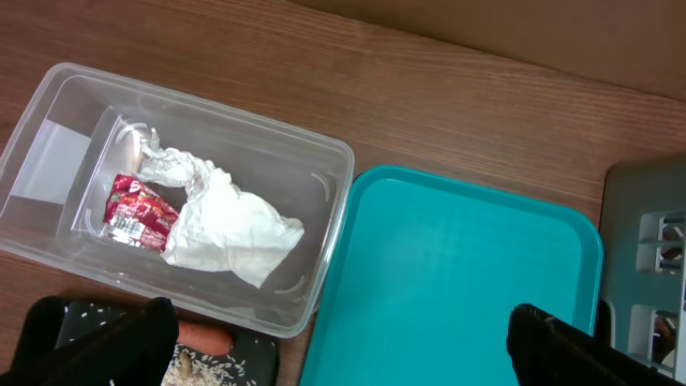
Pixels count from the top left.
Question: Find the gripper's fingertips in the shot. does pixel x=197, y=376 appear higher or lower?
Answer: lower

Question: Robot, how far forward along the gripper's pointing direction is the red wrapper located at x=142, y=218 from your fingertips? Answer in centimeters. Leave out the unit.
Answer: 25.9

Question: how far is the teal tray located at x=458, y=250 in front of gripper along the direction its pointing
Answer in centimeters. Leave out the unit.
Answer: 27.1

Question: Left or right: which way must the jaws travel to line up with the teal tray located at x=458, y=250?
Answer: right

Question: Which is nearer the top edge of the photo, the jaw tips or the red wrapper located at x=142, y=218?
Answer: the red wrapper located at x=142, y=218

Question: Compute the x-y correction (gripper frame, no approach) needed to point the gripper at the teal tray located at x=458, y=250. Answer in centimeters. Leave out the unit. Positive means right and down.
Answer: (13.5, 17.0)

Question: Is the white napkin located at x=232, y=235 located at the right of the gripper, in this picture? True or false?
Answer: false

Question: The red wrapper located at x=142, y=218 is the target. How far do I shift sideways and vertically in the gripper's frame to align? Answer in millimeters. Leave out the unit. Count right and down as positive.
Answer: (-222, 120)

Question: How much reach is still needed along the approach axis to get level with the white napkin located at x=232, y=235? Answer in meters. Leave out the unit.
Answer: 0.247

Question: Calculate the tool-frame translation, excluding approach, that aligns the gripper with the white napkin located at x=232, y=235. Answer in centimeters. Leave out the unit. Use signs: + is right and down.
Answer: (-12.1, 13.4)

